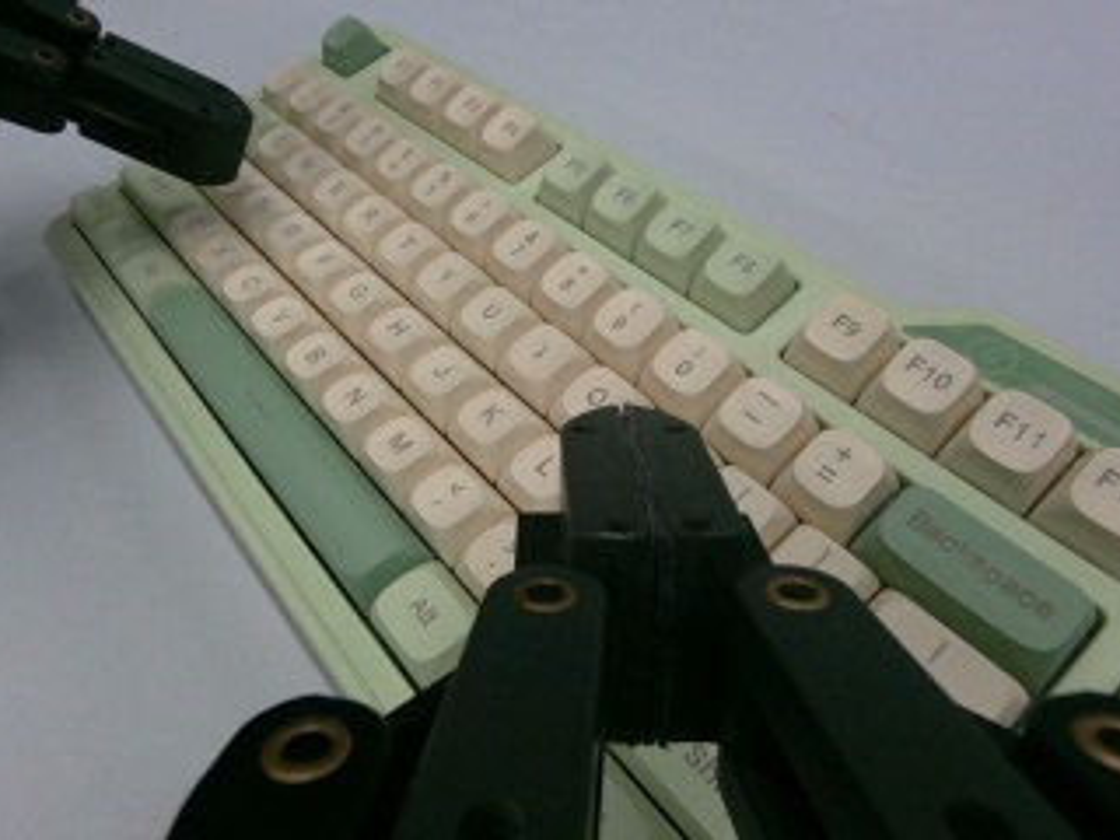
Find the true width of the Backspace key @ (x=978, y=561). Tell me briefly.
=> The span of the Backspace key @ (x=978, y=561) from edge to edge is 1.7 centimetres.
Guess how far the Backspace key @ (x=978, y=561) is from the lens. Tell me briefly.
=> From the viewpoint of this photo, the Backspace key @ (x=978, y=561) is 12.9 centimetres away.
